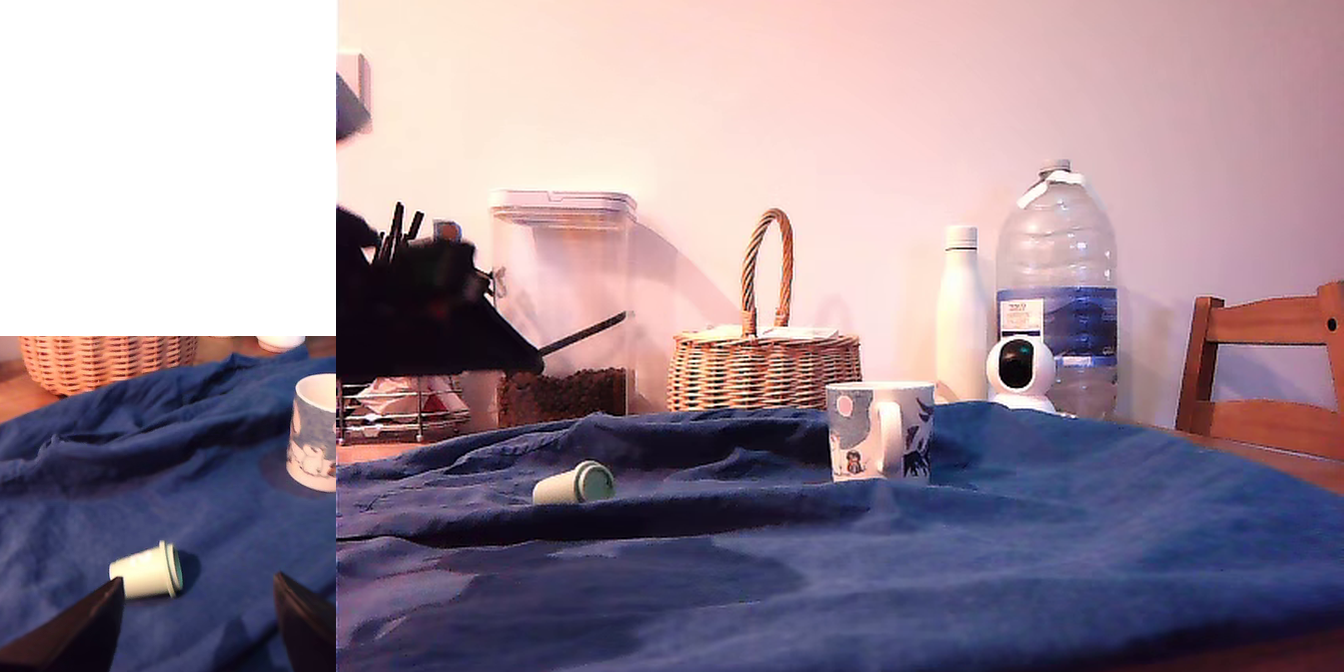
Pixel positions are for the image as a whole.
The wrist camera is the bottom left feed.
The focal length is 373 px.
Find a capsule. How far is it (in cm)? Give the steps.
Position in the image: (148, 570)
Edge pixels: (138, 552), (157, 596)
Span in the image = √((157 - 138)² + (596 - 552)²) = 48 px
Real span ≈ 3.0 cm
Distance = focal length · real span / span in the image = 373 · 3.0 / 48 = 23.3 cm
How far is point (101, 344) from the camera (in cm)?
40.2
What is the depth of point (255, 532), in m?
0.295
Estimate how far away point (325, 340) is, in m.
0.671
